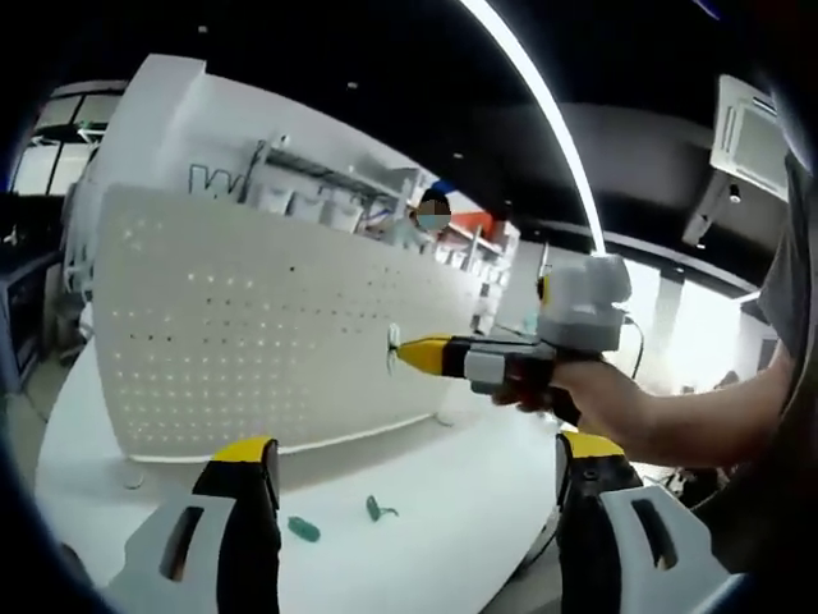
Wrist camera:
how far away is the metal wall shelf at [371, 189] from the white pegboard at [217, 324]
Approx. 278.5 cm
